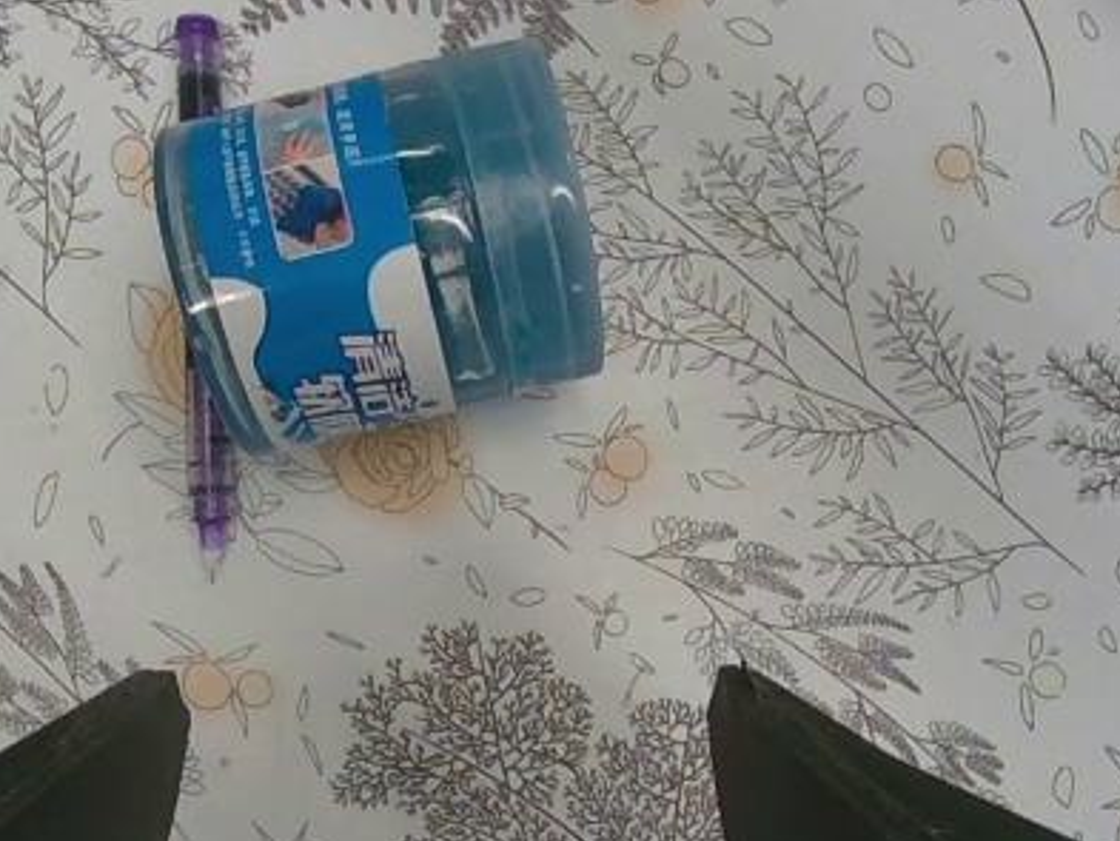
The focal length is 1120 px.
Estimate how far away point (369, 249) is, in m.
0.18
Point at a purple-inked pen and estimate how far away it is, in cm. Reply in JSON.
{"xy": [198, 32], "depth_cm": 24.2}
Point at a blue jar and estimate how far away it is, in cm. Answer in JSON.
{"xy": [380, 232], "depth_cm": 18.5}
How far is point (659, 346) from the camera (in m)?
0.25
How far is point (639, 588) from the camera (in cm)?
25.0
